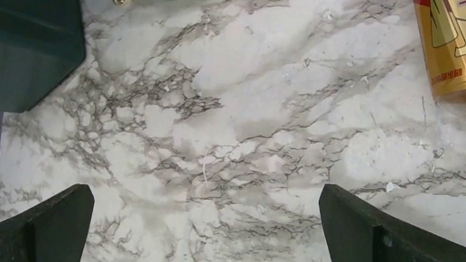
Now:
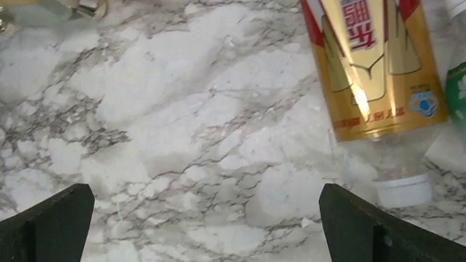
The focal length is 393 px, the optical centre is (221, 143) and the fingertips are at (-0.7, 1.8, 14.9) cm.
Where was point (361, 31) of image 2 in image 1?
out of view
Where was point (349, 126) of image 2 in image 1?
[449, 78]
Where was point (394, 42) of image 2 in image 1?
out of view
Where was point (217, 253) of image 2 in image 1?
[297, 214]
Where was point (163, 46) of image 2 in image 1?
[262, 21]
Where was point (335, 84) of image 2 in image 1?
[437, 40]
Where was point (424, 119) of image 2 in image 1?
out of view
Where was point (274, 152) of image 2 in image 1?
[364, 118]
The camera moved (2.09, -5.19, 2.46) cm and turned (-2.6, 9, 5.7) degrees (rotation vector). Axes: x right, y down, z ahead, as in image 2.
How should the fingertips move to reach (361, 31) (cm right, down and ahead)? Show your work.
In image 1: out of view, so can't triangulate
Depth ≈ 21.6 cm
Right of the camera = (x - centre x) * depth / focal length = (361 - 221) * 21.6 / 393 = 7.7 cm
Down from the camera = (y - centre y) * depth / focal length = (31 - 143) * 21.6 / 393 = -6.2 cm
Offset = (right, down, depth) - fingertips = (7.7, -6.2, 21.6) - (-0.7, 1.8, 14.9) = (8.4, -8.0, 6.7) cm
Would closing now pinch that exact spot? no
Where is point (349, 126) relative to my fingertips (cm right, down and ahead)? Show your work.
In image 1: (449, 78)
Lens distortion: small
Corrected for the turn = (449, 78) rotated by (2.6, -9, -5.7) degrees = (367, 47)
Disparity in y = 47 - 126 = -79 px
Pixels from centre = 47 - 143 = -96 px
Depth = (focal length * move down - pixels from centre * move ahead) / disparity = (393 * (-5.19) - (-96) * 2.46) / (-79) = (-2039.67 - (-236.16)) / (-79) = -1803.51 / (-79) = 22.8 cm
Right of the camera = (x - centre x) * depth / focal length = (349 - 221) * 22.8 / 393 = 7.4 cm
Down from the camera = (y - centre y) * depth / focal length = (126 - 143) * 22.8 / 393 = -1.0 cm
Offset = (right, down, depth) - fingertips = (7.4, -1.0, 22.8) - (-0.7, 1.8, 14.9) = (8.1, -2.8, 7.9) cm
Would closing now pinch that exact spot? no
